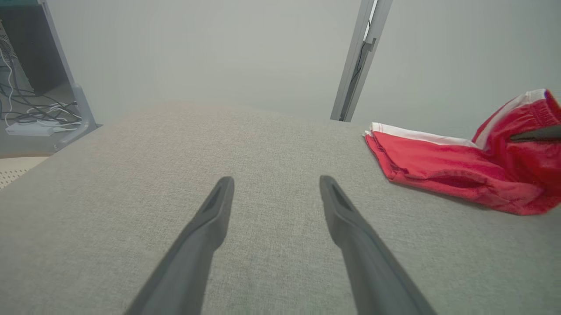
Find the distance between pixel <512, 78> and the camera. 56.0 centimeters
Guess how far pixel <85, 194> is from the lens. 21.7 centimeters
Of pixel <368, 99> and pixel <472, 200>, which has the smaller depth? pixel <472, 200>
How far away from the viewer does pixel <513, 229> sit? 22.2 centimeters
distance from camera to pixel <450, 131>? 67.3 centimeters
Range to pixel <131, 169>? 25.1 centimeters
